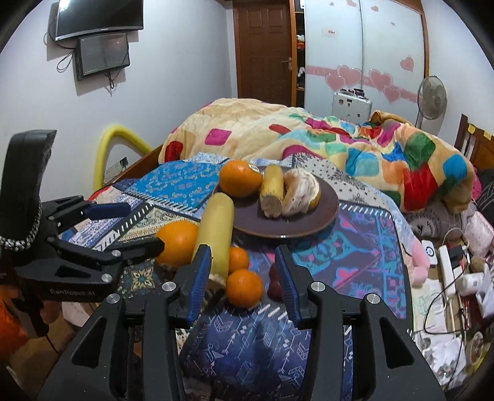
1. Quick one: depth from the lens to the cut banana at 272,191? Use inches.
Somewhere near 10.1 in.
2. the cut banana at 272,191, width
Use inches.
Close to 1.4 in.
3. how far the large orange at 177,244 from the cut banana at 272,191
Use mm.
About 141 mm.
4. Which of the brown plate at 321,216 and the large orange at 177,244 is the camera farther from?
It would be the brown plate.
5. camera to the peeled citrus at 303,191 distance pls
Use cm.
Estimated at 25.1 cm.
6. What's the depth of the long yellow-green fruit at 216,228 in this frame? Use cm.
Looks like 18.4 cm.
